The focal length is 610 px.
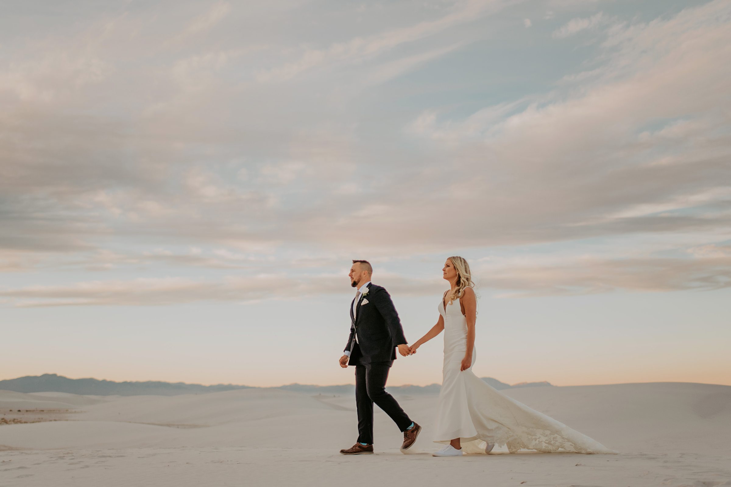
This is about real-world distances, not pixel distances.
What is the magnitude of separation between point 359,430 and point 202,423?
18.4m

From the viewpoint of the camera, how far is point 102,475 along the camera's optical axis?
20.2ft

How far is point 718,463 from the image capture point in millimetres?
5676

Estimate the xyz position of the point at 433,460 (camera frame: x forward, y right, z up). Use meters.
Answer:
(6.16, 0.68, -2.19)

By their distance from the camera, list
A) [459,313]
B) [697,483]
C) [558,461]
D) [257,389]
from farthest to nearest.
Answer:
1. [257,389]
2. [459,313]
3. [558,461]
4. [697,483]

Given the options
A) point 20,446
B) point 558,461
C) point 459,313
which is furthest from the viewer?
point 20,446

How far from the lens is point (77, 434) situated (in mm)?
15633

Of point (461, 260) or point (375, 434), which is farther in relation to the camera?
point (375, 434)

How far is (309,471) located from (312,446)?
6.80 meters

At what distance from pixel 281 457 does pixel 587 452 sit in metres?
3.35

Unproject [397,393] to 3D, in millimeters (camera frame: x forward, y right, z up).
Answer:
(49125, 2597, -12036)

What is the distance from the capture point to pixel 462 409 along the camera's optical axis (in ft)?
22.0

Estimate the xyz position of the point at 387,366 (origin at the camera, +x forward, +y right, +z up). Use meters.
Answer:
(7.13, 0.26, -1.43)

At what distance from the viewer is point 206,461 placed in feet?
22.5

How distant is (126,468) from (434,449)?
17.9 ft

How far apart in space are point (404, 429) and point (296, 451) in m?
1.66

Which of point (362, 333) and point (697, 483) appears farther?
point (362, 333)

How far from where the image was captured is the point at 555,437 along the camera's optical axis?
6637 millimetres

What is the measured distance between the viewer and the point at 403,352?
6918 millimetres

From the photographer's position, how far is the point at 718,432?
37.0 feet

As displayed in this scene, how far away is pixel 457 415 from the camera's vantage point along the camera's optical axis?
6707 millimetres

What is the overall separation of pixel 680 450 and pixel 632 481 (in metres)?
5.70

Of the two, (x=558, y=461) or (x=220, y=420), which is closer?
(x=558, y=461)
